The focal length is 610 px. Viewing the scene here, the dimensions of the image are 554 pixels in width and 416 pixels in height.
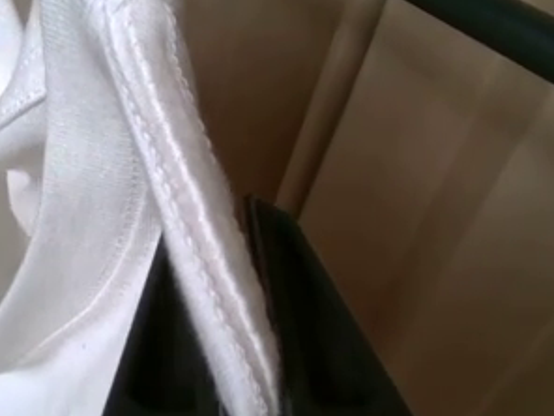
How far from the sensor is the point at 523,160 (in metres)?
0.606

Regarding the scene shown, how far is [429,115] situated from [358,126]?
3.20 inches

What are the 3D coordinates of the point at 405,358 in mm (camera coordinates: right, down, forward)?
(162, 194, 790)

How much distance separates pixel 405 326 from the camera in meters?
0.768

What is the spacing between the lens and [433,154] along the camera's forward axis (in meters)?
0.685

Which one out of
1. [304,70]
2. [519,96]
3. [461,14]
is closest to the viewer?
[461,14]

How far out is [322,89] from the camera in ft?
2.434

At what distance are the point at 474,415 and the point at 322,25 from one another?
0.511 m

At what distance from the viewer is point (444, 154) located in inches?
26.52

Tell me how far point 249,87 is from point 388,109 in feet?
0.790

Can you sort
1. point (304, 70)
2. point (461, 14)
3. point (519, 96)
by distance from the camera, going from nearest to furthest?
1. point (461, 14)
2. point (519, 96)
3. point (304, 70)

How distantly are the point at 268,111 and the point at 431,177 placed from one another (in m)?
0.267

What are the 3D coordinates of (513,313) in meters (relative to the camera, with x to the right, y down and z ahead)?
(0.249, 0.114, 0.676)

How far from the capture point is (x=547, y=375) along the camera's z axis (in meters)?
0.668

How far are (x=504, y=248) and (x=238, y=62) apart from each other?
428 mm

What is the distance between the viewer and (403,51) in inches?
26.07

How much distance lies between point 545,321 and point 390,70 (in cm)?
30.6

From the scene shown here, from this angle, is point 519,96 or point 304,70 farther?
point 304,70

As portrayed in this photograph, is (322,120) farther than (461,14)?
Yes

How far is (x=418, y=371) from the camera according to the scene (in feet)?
2.551

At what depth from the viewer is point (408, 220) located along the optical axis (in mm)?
741

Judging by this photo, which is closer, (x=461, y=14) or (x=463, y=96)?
(x=461, y=14)

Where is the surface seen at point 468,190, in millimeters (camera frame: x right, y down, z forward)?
(195, -17, 658)
